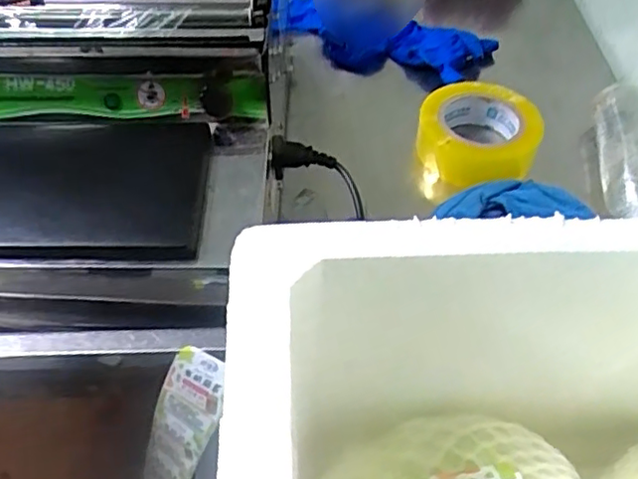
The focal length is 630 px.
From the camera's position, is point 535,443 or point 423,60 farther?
point 423,60

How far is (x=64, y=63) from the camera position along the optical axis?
504 mm

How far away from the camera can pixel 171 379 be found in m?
0.495

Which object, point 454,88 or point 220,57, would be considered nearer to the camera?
point 220,57

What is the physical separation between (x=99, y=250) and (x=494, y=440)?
0.296m

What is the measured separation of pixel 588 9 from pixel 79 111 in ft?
2.154

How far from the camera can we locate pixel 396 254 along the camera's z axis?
289 millimetres

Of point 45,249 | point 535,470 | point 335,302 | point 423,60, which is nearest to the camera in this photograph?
point 335,302

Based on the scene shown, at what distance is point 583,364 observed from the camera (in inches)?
15.06

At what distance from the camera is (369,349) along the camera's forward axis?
351mm

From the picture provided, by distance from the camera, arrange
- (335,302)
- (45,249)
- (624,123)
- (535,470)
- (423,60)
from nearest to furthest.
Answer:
(335,302) → (535,470) → (45,249) → (624,123) → (423,60)

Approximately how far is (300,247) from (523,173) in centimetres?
39.5

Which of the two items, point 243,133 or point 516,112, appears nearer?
point 243,133

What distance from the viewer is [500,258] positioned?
0.290 metres

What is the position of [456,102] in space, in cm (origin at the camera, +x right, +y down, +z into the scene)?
(14.5, -14.4, 66.5)

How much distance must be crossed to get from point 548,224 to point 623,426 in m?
0.221

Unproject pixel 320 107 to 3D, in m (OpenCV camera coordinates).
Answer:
(0.002, -0.168, 0.805)

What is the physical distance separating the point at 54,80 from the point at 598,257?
441 mm

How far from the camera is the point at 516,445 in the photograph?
0.386m

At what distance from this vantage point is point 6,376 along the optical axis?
509 millimetres

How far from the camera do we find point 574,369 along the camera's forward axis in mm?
387

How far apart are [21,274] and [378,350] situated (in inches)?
12.97

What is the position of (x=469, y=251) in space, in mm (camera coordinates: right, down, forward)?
(69, 6, 288)
